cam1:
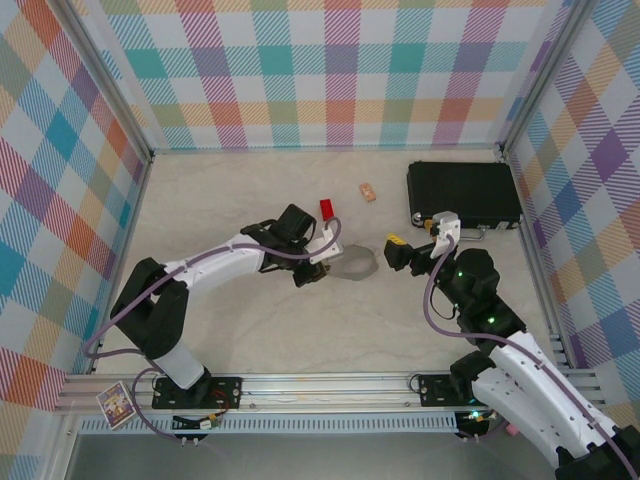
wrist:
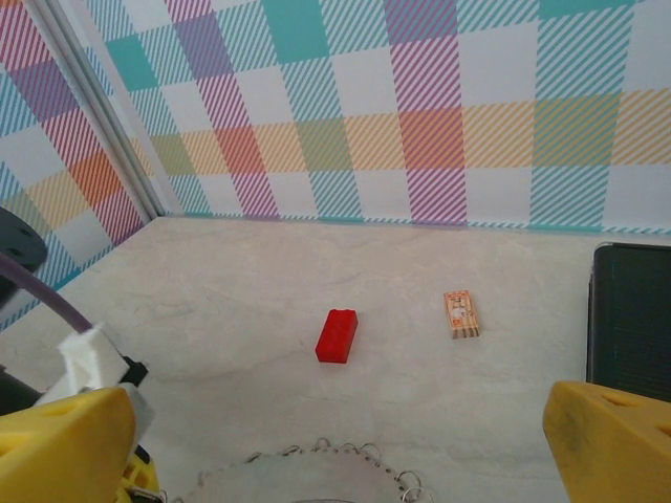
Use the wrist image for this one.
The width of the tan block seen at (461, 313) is 1.1 inches.
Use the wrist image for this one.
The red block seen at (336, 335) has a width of 1.4 inches.
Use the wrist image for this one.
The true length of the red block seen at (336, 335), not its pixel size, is 2.5 inches.
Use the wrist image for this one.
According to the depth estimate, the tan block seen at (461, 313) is 17.5 inches from the camera.
